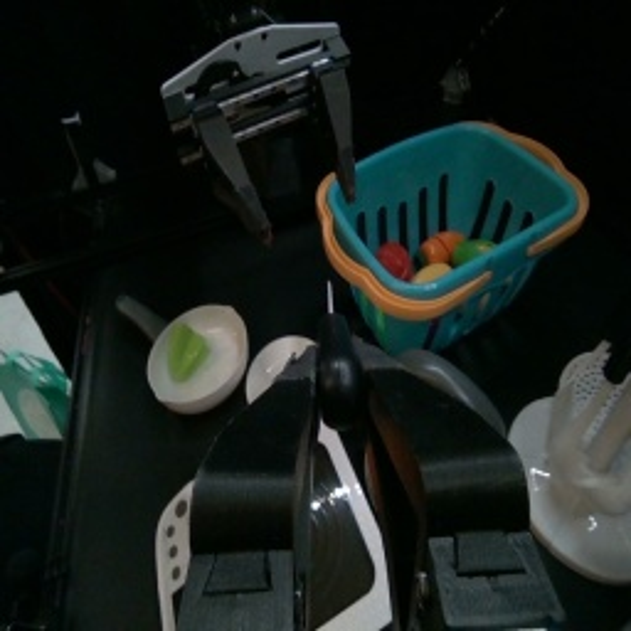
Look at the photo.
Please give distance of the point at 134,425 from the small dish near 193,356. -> 0.088 metres
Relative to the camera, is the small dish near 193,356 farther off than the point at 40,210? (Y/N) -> N
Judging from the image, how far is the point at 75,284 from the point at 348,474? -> 0.590 metres
